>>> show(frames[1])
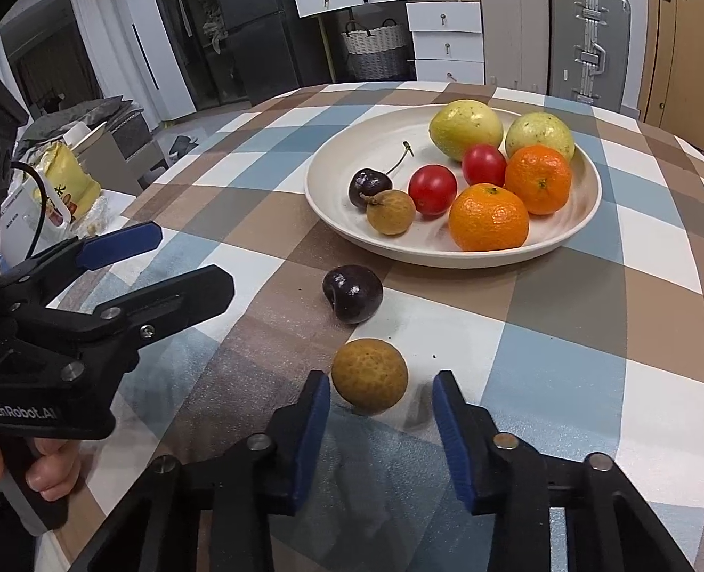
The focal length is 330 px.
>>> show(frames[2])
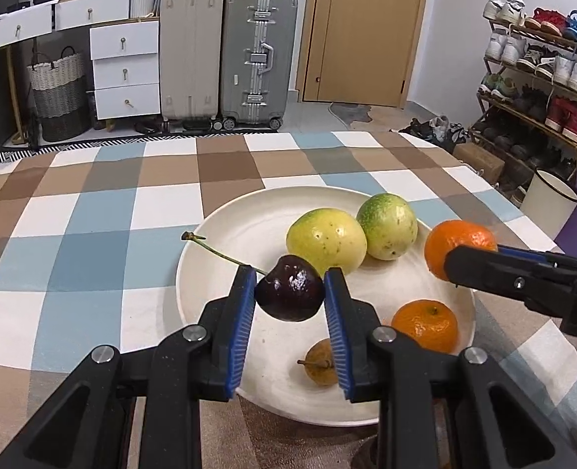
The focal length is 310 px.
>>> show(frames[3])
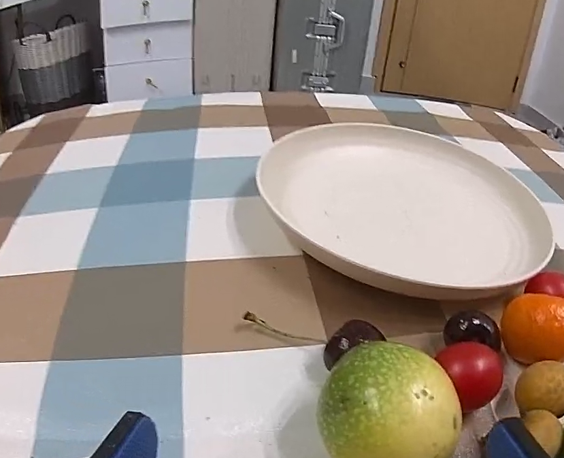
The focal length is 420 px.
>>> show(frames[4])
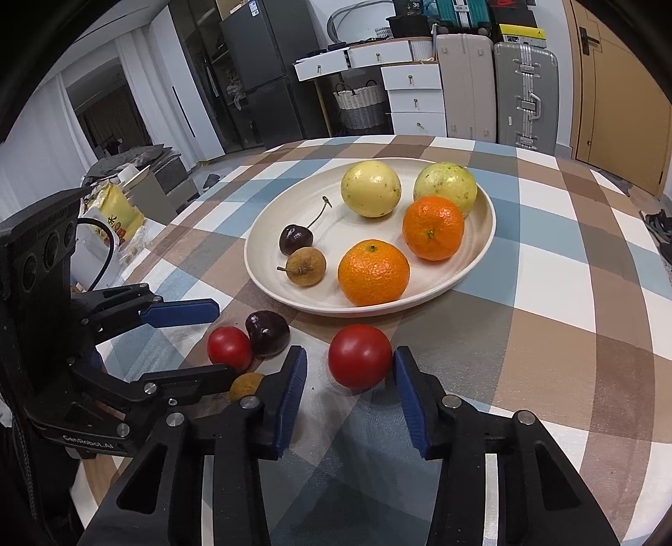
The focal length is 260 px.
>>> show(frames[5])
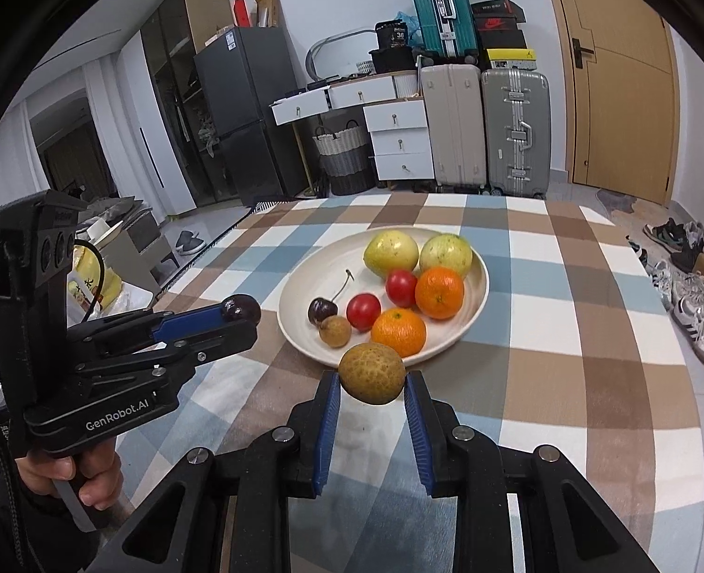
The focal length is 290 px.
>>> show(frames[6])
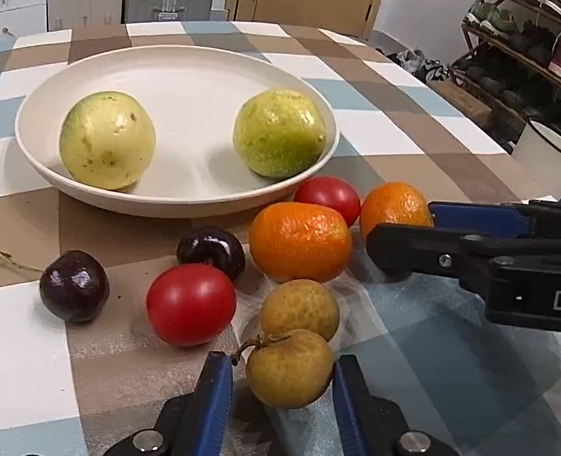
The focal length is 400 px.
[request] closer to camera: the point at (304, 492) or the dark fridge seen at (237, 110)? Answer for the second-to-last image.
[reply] point at (304, 492)
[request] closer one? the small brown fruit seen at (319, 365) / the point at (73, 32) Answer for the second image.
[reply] small brown fruit seen at (319, 365)
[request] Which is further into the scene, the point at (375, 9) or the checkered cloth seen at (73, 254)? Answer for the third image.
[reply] point at (375, 9)
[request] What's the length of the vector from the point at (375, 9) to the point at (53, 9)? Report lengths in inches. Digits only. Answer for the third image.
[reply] 65.1
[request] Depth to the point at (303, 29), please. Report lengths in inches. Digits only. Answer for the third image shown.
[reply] 63.1
